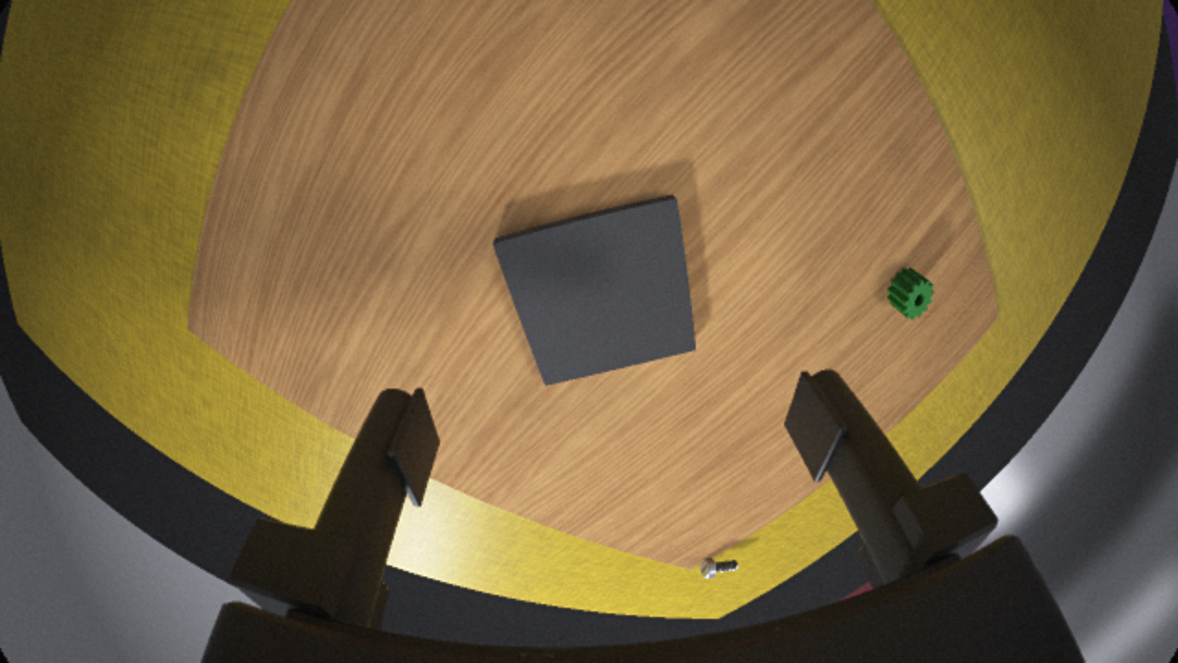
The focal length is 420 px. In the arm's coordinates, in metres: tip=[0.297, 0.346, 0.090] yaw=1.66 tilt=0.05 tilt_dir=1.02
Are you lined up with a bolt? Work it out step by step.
Bolt: pixel (713, 568)
Going straight down, the gripper lands at: (595, 293)
Error right in the picture: about 0.103 m
Error up in the picture: about -0.265 m
Picture right, in the arm's axes = (cos(yaw), sin(yaw)) = (cos(1.66), sin(1.66)) = (-0.089, 0.996)
Picture up, in the arm's axes = (-sin(yaw), cos(yaw)) = (-0.996, -0.089)
Move = error right * picture right + error up * picture up = 0.103 * (-0.089, 0.996) + (-0.265) * (-0.996, -0.089) = (0.255, 0.126) m
Target = tip + move = (0.297, 0.346) + (0.255, 0.126) = (0.552, 0.472) m
Distance to move = sqrt(0.255^2 + 0.126^2) = 0.284 m
Lined up (within 0.02 m)? 0.284 >= 0.02, so no
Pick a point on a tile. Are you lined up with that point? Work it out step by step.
Tile: pixel (600, 290)
Going straight down, the gripper lands at: (595, 293)
Error right in the picture: about 0.002 m
Error up in the picture: about 0.002 m
Picture right, in the arm's axes = (cos(yaw), sin(yaw)) = (cos(1.66), sin(1.66)) = (-0.089, 0.996)
Picture up, in the arm's axes = (-sin(yaw), cos(yaw)) = (-0.996, -0.089)
Move = error right * picture right + error up * picture up = 0.002 * (-0.089, 0.996) + 0.002 * (-0.996, -0.089) = (-0.002, 0.002) m
Target = tip + move = (0.297, 0.346) + (-0.002, 0.002) = (0.295, 0.348) m
Distance to move = sqrt((-0.002)^2 + 0.002^2) = 0.003 m
Lined up (within 0.02 m)? 0.003 < 0.02, so yes
